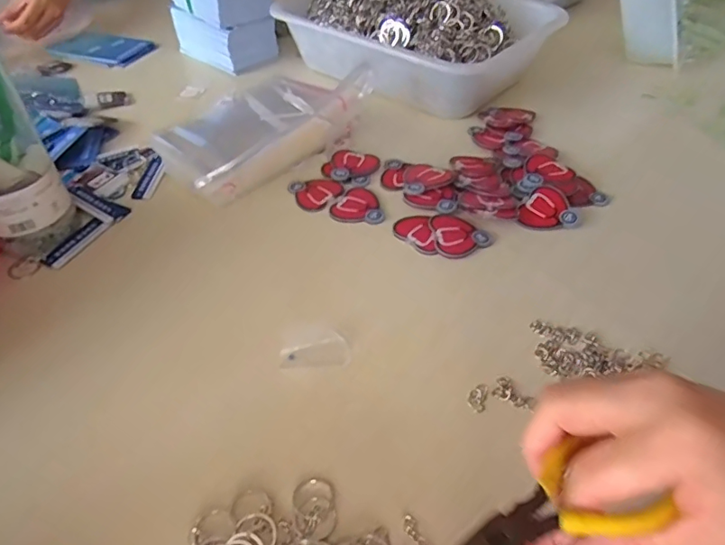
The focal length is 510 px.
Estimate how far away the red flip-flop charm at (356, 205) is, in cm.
48.6
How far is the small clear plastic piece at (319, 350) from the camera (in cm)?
36.6
